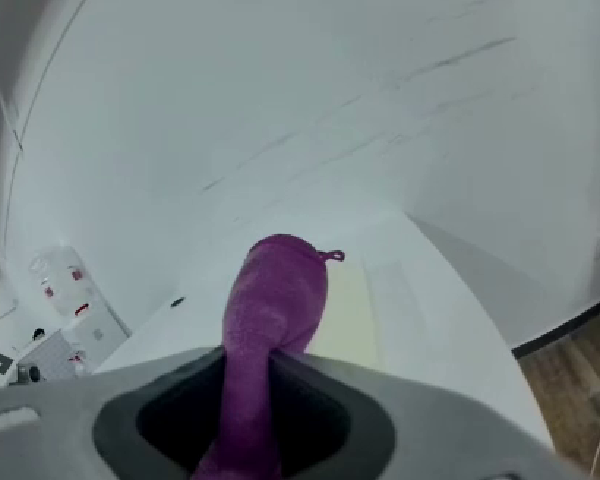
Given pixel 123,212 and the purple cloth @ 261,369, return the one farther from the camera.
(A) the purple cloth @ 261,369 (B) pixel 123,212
(B)
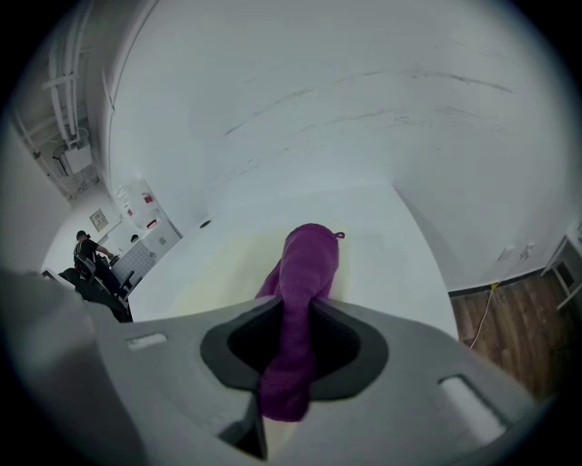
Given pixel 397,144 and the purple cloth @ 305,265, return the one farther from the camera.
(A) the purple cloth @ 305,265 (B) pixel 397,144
(B)
